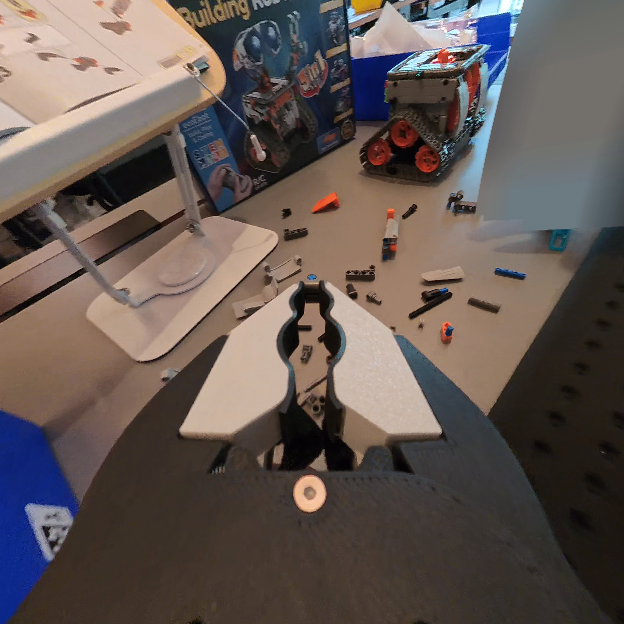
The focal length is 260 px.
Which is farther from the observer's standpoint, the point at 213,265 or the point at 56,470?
the point at 213,265

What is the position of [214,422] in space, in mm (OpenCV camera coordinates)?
(-25, 28, 66)

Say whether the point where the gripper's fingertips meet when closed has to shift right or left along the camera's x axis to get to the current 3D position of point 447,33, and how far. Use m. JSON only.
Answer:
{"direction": "right", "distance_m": 0.229}

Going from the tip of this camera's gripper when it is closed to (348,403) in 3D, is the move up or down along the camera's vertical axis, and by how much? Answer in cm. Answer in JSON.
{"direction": "down", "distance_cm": 4.0}

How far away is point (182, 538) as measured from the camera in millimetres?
44

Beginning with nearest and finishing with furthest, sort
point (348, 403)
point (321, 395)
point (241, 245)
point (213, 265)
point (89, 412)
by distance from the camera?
1. point (348, 403)
2. point (321, 395)
3. point (89, 412)
4. point (213, 265)
5. point (241, 245)

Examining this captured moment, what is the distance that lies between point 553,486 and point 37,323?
52.7 centimetres

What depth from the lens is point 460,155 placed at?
403 millimetres

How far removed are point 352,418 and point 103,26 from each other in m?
0.350

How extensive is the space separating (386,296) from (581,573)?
20.1 centimetres

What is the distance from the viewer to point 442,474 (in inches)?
2.19

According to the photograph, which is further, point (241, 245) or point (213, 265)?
point (241, 245)

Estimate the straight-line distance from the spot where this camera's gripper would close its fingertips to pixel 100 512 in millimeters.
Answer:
122

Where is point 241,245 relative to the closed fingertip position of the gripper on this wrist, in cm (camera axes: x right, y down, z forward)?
(-9.7, -7.5, 20.6)

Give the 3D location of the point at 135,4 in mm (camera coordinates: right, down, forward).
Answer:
(-161, -280, 238)

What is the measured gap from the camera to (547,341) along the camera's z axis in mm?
187

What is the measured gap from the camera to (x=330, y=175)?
1.450ft

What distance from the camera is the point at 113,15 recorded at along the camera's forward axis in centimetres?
22.3

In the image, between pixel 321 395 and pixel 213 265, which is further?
pixel 213 265

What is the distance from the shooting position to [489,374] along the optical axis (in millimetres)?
197

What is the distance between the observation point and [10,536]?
0.420ft

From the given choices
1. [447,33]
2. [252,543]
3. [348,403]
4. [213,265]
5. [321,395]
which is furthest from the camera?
[447,33]

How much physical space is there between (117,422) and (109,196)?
139.6 cm

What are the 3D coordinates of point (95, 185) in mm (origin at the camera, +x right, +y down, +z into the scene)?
(-988, -577, 1196)

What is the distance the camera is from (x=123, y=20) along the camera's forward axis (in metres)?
0.226

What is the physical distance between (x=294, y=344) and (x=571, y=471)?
0.536ft
